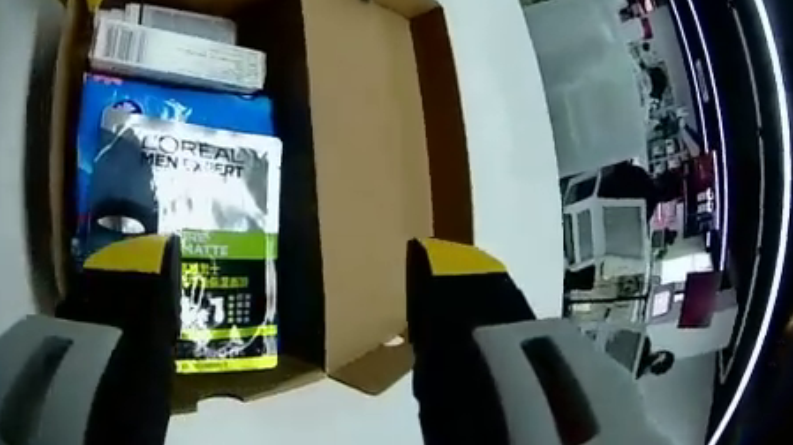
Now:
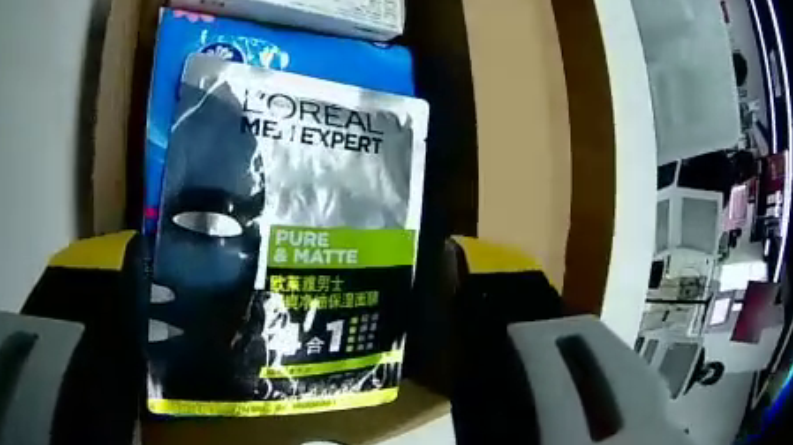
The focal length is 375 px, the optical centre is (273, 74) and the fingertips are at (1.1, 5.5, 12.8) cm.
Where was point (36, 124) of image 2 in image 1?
out of view
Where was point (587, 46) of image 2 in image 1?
[443, 86]
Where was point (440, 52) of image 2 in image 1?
[295, 100]
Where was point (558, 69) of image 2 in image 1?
[417, 106]
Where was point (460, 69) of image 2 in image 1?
[305, 115]
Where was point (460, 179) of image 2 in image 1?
[306, 196]
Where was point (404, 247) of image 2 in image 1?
[265, 245]
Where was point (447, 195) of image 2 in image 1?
[297, 207]
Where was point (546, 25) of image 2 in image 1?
[406, 69]
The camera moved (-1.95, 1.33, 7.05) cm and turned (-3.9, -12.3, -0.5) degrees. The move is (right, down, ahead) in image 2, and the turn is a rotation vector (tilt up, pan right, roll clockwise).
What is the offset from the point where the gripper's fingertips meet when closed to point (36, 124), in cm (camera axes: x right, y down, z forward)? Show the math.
Match in image 1: out of view, so can't triangulate
Estimated depth ≈ 17.5 cm
Right of the camera ≈ -13.1 cm
Down from the camera ≈ 2.8 cm
From the fingertips = (right, down, depth) − fingertips = (-13.1, 2.8, 17.5) − (1.1, 5.5, 12.8) = (-14.2, -2.7, 4.7) cm
Between the fingers? no
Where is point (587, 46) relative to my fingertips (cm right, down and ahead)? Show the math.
Match in image 1: (443, 86)
Lens distortion: too large to triangulate
Estimated depth ≈ 21.7 cm
Right of the camera ≈ 24.7 cm
Down from the camera ≈ -2.2 cm
From the fingertips = (right, down, depth) − fingertips = (24.7, -2.2, 21.7) − (1.1, 5.5, 12.8) = (23.6, -7.7, 8.9) cm
Between the fingers? no
